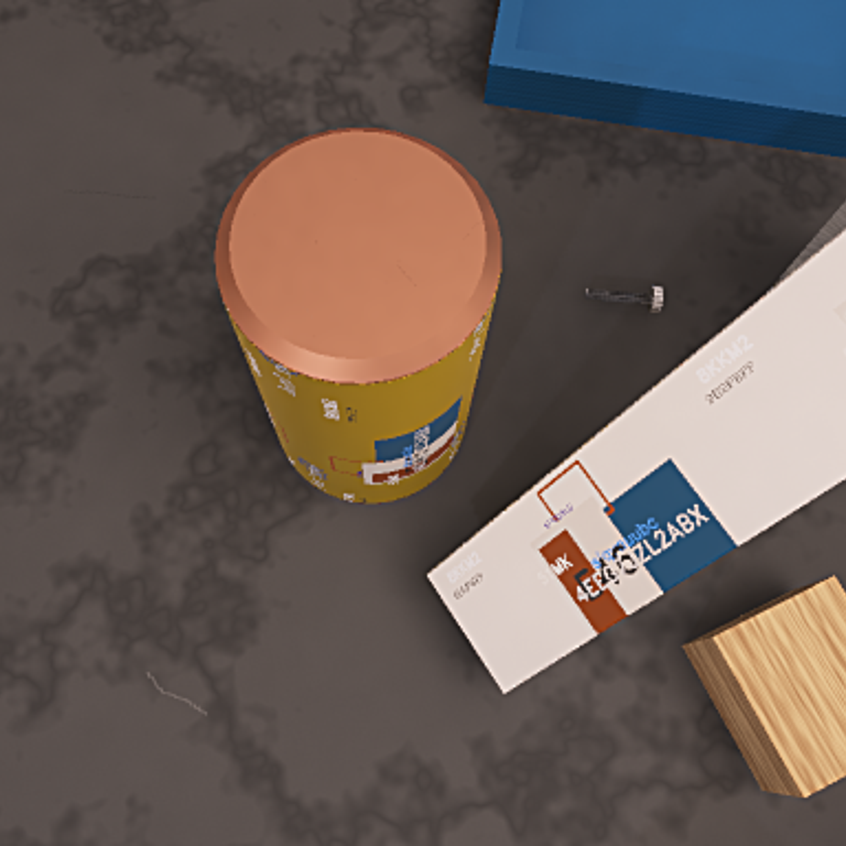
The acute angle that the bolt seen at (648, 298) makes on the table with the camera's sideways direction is 5°.
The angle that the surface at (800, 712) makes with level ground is 0°.
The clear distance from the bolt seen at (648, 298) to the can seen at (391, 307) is 2 inches.
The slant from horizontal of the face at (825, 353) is 49°.
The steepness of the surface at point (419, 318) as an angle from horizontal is 0°.
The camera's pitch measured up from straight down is 18°.
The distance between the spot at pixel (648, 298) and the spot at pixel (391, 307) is 6 inches.
